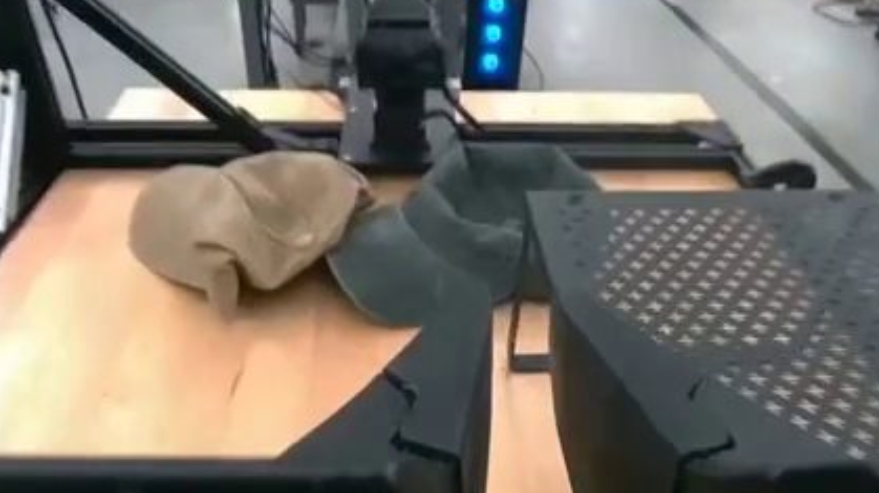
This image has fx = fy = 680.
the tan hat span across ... 16.5 centimetres
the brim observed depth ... 53.6 centimetres
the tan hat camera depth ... 52.0 centimetres
